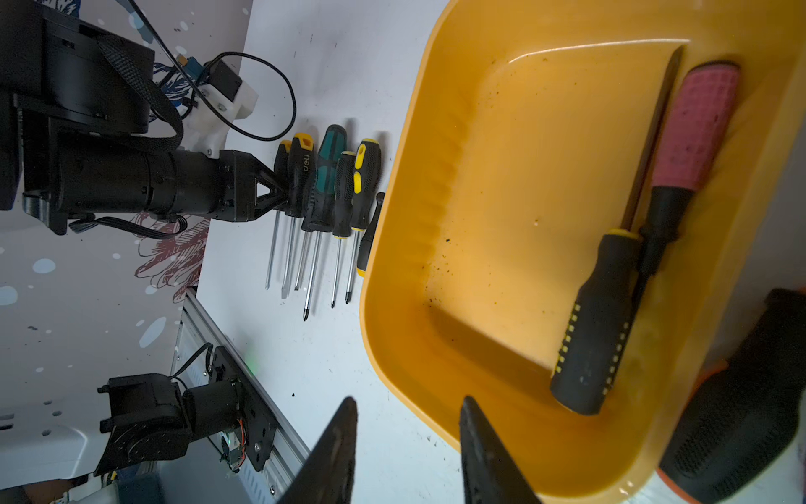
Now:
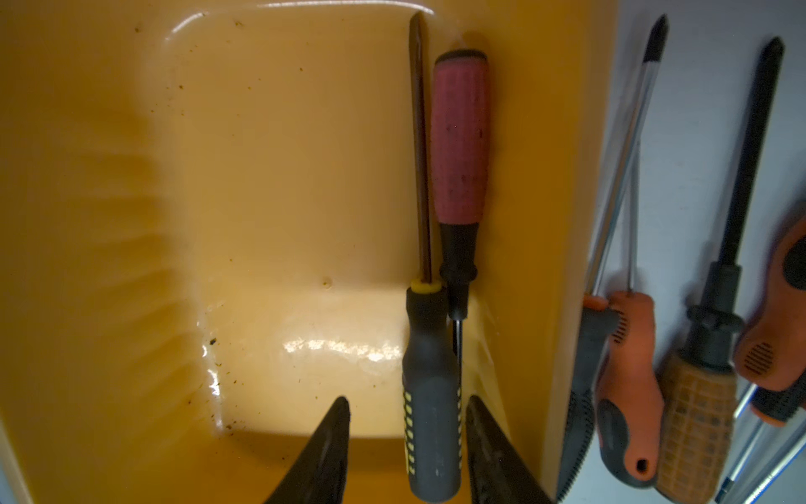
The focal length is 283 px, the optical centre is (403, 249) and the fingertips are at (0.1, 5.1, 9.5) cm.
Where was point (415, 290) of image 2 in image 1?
[613, 233]
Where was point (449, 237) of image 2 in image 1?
[660, 197]
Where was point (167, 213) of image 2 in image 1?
[461, 157]
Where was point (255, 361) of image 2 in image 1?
[466, 262]
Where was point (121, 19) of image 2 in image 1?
[492, 56]
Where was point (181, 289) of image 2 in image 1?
[448, 201]
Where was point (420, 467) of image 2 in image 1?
[567, 368]
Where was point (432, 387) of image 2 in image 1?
[603, 306]
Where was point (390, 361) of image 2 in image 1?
[564, 296]
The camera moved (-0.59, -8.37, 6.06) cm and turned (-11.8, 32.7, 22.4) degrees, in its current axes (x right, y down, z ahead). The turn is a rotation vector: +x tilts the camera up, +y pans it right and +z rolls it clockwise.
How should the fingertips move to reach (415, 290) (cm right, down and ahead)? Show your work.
Same point in image 1: (613, 233)
Lens distortion: small
Without the rotation = (613, 233) rotated by (11.8, -32.7, -22.4) degrees = (402, 142)
Parallax in y = 142 - 290 = -148 px
Pixels from centre = 142 - 249 = -107 px
Depth = (focal length * move down - pixels from centre * move ahead) / parallax = (283 * (-8.37) - (-107) * 6.06) / (-148) = (-2368.71 - (-648.42)) / (-148) = -1720.29 / (-148) = 11.6 cm
Right of the camera ≈ 0.5 cm
Down from the camera ≈ 1.5 cm
From the fingertips = (right, down, depth) - fingertips = (0.5, 1.5, 11.6) - (0.1, 5.1, 9.5) = (0.4, -3.6, 2.1) cm
Would closing now pinch that exact spot? no
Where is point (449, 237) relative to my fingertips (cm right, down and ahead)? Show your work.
Same point in image 1: (660, 197)
Lens distortion: small
Without the rotation = (660, 197) rotated by (11.8, -32.7, -22.4) degrees = (423, 103)
Parallax in y = 103 - 237 = -134 px
Pixels from centre = 103 - 249 = -146 px
Depth = (focal length * move down - pixels from centre * move ahead) / parallax = (283 * (-8.37) - (-146) * 6.06) / (-134) = (-2368.71 - (-884.76)) / (-134) = -1483.95 / (-134) = 11.1 cm
Right of the camera = (x - centre x) * depth / focal length = (449 - 403) * 11.1 / 283 = 1.8 cm
Down from the camera = (y - centre y) * depth / focal length = (237 - 249) * 11.1 / 283 = -0.5 cm
From the fingertips = (right, down, depth) - fingertips = (1.8, -0.5, 11.1) - (0.1, 5.1, 9.5) = (1.7, -5.6, 1.6) cm
Would closing now pinch that exact spot? no
